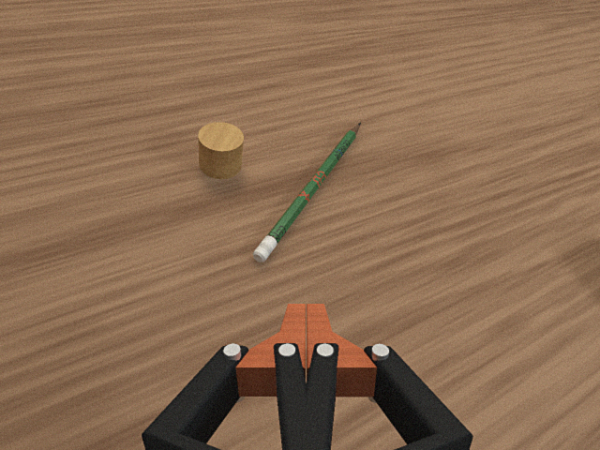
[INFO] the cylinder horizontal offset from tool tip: 47 millimetres left
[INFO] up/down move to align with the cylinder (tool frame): 18 millimetres up
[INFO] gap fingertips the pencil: 110 millimetres
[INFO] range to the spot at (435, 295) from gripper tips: 106 millimetres
